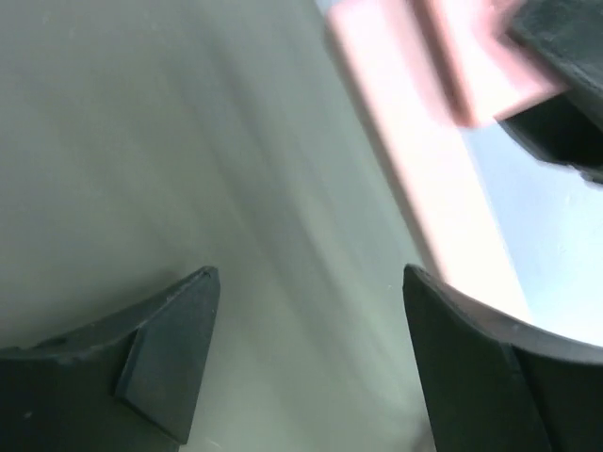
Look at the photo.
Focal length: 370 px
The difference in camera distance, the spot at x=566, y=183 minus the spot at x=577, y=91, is 33.4 cm.
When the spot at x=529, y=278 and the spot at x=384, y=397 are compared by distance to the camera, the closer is the spot at x=384, y=397.
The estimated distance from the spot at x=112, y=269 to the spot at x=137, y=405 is 5.8 cm.
